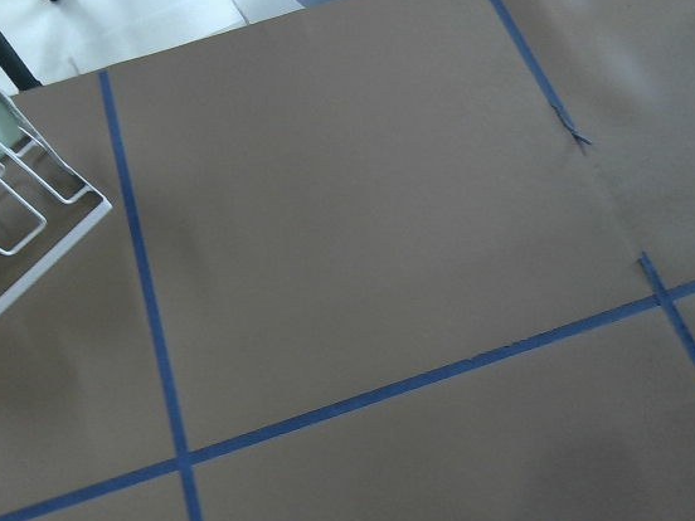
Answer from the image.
From this vantage point, how far off is the spot at pixel (158, 380) (inches)?
18.2 in
Order the spot at pixel (291, 386) and the spot at pixel (442, 93) by distance to the camera: which is closest?
the spot at pixel (291, 386)
What depth would a depth sensor at the camera report for the spot at pixel (359, 125) (inches)?
21.7 in
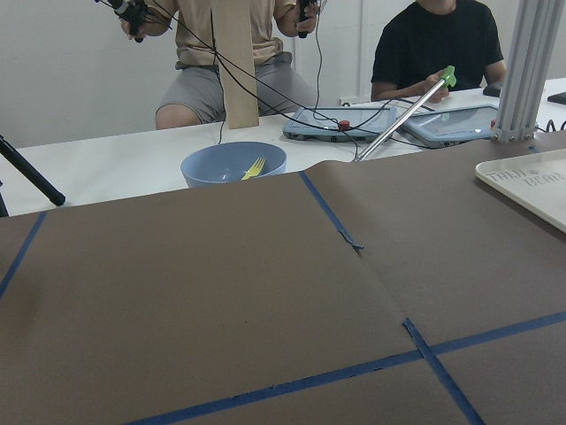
From this vantage point, how far off is the spot at pixel (484, 45) (inches)?
61.5 in
Order the spot at pixel (344, 112) and the spot at pixel (467, 38) by distance to the camera: which is closest?
the spot at pixel (344, 112)
What depth would a depth sensor at the camera report for the spot at pixel (516, 101) (inches)?
27.3 in
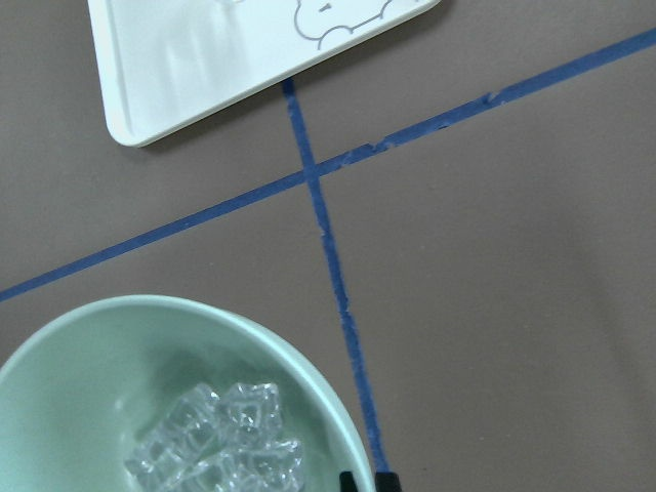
From this vantage point, how far off is the spot at pixel (343, 190) (inches)?
13.5 in
Order the spot at pixel (197, 114) and the spot at pixel (429, 420) by distance to the camera: which is closest?
the spot at pixel (429, 420)
What depth would a depth sensor at the camera report for the spot at pixel (396, 340) (inches)?
12.5 in
